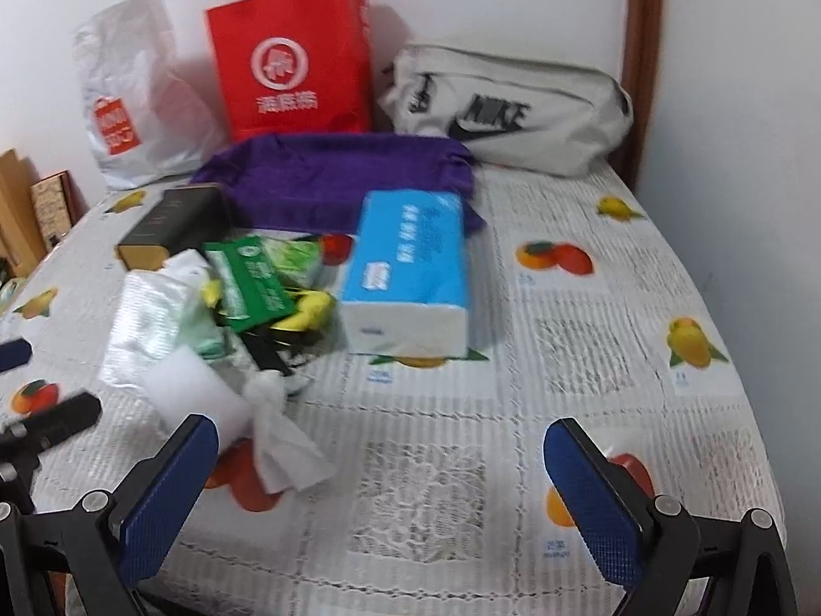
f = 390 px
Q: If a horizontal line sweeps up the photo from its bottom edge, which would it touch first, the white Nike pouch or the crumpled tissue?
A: The crumpled tissue
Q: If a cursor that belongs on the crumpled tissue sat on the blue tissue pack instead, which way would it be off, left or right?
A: Right
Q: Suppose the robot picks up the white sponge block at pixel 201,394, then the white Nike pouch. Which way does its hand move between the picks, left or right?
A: Right
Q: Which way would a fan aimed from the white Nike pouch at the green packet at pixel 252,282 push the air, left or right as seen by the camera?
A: Left
